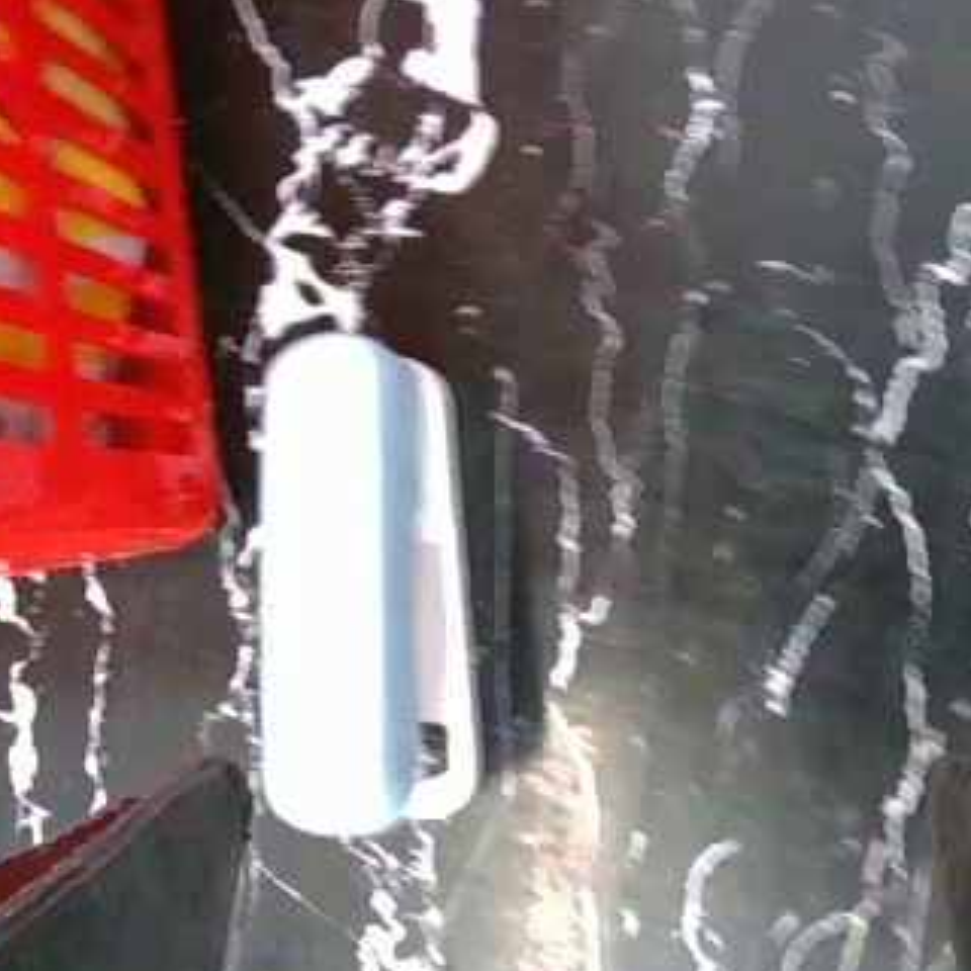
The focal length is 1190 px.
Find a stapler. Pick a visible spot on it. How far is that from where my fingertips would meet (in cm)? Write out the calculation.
Where the fingertips would meet: pixel (589, 793), depth ≈ 14.9 cm
Stapler: pixel (359, 584), depth ≈ 23.9 cm
Ahead = object depth - fingertip depth = 23.9 - 14.9 = 9.0 cm
Right of the fingertips ≈ -4.7 cm
Down from the fingertips ≈ -3.0 cm
Straight-line distance = √(ahead² + right² + down²) = √(9.0² + (-4.7)² + (-3.0)²) = 10.6 cm
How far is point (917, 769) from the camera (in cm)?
25.0
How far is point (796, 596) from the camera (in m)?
0.256
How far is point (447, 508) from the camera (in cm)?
27.3
